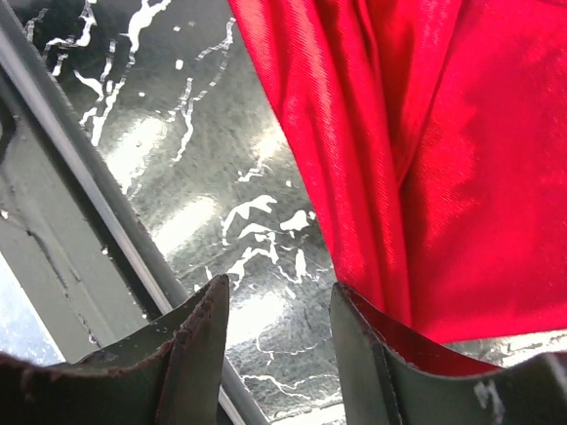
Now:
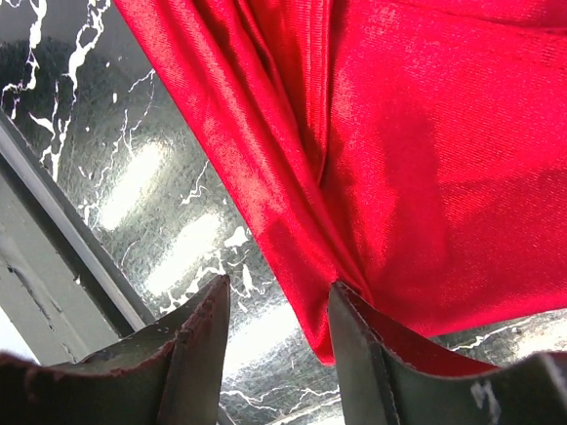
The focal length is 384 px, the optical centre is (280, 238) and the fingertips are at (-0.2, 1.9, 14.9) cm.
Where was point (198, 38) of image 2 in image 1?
[300, 11]
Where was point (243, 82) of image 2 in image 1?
[340, 64]
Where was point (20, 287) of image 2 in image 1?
[37, 252]
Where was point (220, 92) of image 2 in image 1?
[310, 72]
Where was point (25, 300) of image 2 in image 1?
[41, 266]
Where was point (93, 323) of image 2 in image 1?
[115, 295]
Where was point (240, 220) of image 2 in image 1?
[304, 204]
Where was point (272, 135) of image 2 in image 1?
[358, 123]
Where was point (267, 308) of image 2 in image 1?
[318, 295]
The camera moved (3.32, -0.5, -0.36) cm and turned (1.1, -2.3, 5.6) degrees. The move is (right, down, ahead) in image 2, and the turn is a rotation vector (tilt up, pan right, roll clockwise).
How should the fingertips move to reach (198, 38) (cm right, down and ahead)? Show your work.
Match in image 1: (300, 11)
Lens distortion: small
With the camera's turn undone = (300, 11) rotated by (-1.1, 2.3, -5.6) degrees = (293, 19)
Parallax in x = 293 - 198 = 95 px
Pixels from centre = 293 - 280 = 13 px
Depth = (focal length · move right - pixels from centre · move ahead) / parallax = (384 · 3.32 - 13 · (-0.36)) / 95 = (1274.88 - (-4.68)) / 95 = 1279.56 / 95 = 13.5 cm
Right of the camera = (x - centre x) · depth / focal length = (198 - 280) · 13.5 / 384 = -2.9 cm
Down from the camera = (y - centre y) · depth / focal length = (38 - 238) · 13.5 / 384 = -7.0 cm
From the fingertips = (right, down, depth) - fingertips = (-2.9, -7.0, 13.5) - (-0.2, 1.9, 14.9) = (-2.7, -8.9, -1.4) cm
Between the fingers? no
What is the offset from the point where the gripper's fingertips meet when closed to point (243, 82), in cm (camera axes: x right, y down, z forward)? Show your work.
Match in image 1: (340, 64)
Lens distortion: small
With the camera's turn undone = (340, 64) rotated by (-1.1, 2.3, -5.6) degrees = (338, 66)
Parallax in x = 338 - 243 = 95 px
Pixels from centre = 338 - 280 = 58 px
Depth = (focal length · move right - pixels from centre · move ahead) / parallax = (384 · 3.32 - 58 · (-0.36)) / 95 = (1274.88 - (-20.88)) / 95 = 1295.76 / 95 = 13.6 cm
Right of the camera = (x - centre x) · depth / focal length = (243 - 280) · 13.6 / 384 = -1.3 cm
Down from the camera = (y - centre y) · depth / focal length = (82 - 238) · 13.6 / 384 = -5.5 cm
From the fingertips = (right, down, depth) - fingertips = (-1.3, -5.5, 13.6) - (-0.2, 1.9, 14.9) = (-1.1, -7.4, -1.3) cm
Between the fingers? no
